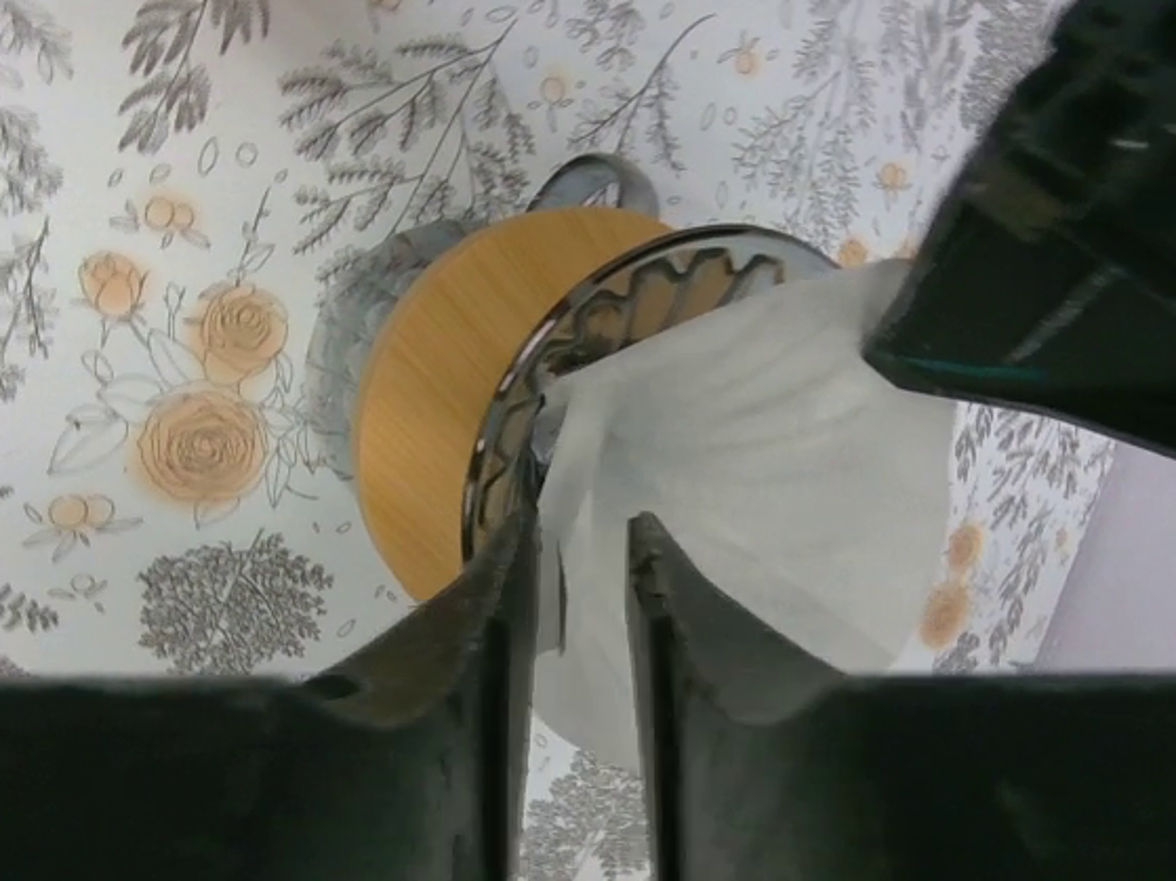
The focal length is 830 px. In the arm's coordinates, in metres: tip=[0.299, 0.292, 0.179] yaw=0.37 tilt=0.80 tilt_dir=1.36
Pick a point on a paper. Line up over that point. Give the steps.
Paper: pixel (743, 425)
Where the gripper would land: (571, 525)
Error right in the image ≈ 0.038 m
Error up in the image ≈ 0.014 m
Image right, in the arm's axes = (cos(yaw), sin(yaw)) = (cos(0.37), sin(0.37)) = (0.932, 0.362)
Image up, in the arm's axes = (-sin(yaw), cos(yaw)) = (-0.362, 0.932)
Move = error right * image right + error up * image up = 0.038 * (0.932, 0.362) + 0.014 * (-0.362, 0.932) = (0.030, 0.027) m
Goal = tip + move = (0.299, 0.292) + (0.030, 0.027) = (0.329, 0.319) m
Distance to move = sqrt(0.030^2 + 0.027^2) = 0.040 m
Lined up before the move (within 0.02 m)? 0.040 >= 0.02, so no
